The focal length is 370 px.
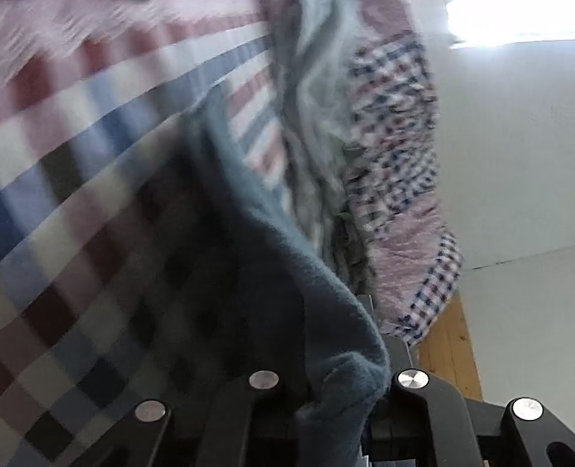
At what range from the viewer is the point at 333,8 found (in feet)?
2.175

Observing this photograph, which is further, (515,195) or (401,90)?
(515,195)

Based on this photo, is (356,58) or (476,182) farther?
(476,182)

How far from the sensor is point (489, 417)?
67 millimetres

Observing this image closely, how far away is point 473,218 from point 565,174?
1.726 ft

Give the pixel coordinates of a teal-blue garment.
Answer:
(282, 274)

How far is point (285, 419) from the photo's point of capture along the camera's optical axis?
0.258 feet

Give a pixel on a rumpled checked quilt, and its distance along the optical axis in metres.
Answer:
(389, 107), 0.912 metres

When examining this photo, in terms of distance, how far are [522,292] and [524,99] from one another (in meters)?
0.935

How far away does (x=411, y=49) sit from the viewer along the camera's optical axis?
914 millimetres

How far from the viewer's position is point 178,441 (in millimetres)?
70

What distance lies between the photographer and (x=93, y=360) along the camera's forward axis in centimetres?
16.8

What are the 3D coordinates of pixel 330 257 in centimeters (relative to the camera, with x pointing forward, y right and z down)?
(64.8, 7.6, 4.2)

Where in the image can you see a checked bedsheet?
(9, 225)

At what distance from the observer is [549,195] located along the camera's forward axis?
1480 mm

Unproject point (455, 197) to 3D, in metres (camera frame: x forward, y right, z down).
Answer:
(1.591, 0.775, -0.161)

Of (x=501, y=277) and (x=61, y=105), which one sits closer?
(x=61, y=105)

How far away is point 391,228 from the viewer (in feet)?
3.629

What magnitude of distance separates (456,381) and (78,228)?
58.89 inches

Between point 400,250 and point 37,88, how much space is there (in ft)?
3.569
